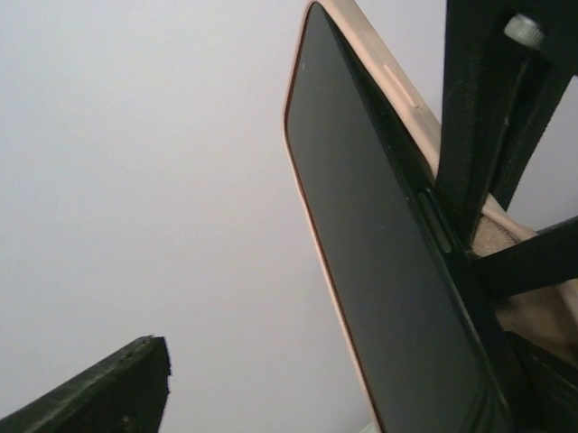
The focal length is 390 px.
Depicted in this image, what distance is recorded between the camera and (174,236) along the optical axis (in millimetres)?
368

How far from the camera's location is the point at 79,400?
6.3 centimetres

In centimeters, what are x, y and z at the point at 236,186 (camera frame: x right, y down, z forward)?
(-4.7, -2.7, 35.6)

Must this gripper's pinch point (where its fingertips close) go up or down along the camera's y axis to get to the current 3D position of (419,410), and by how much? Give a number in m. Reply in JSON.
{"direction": "down", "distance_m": 0.021}

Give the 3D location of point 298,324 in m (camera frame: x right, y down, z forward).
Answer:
(0.010, 0.106, 0.386)

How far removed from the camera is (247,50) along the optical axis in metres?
0.33

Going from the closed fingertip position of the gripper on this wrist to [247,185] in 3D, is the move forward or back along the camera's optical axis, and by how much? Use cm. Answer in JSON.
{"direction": "forward", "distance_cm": 26.1}

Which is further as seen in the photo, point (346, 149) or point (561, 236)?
point (346, 149)

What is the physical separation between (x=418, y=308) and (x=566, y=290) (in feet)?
0.11

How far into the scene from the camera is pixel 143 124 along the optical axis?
1.135ft

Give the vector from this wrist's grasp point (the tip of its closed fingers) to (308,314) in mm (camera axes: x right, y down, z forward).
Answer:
(11, 62, 289)

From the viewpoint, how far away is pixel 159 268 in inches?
14.75

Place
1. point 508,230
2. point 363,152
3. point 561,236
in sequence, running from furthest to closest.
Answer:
point 363,152 > point 508,230 > point 561,236

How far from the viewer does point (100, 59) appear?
33.6 cm

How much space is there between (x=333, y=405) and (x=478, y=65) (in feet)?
1.34

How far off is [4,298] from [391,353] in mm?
401

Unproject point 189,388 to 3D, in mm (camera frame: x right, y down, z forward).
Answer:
(-100, 174, 402)

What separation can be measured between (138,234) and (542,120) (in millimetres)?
344

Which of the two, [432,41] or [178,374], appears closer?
[178,374]

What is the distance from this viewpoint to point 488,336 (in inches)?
3.01

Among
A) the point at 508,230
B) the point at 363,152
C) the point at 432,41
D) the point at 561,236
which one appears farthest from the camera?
the point at 432,41

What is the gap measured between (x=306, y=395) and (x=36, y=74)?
15.23 inches

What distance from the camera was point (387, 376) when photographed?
0.404ft

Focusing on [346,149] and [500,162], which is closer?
[500,162]

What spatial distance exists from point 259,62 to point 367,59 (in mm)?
247

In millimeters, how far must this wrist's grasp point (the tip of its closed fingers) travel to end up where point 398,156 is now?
53

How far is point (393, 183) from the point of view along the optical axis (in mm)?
98
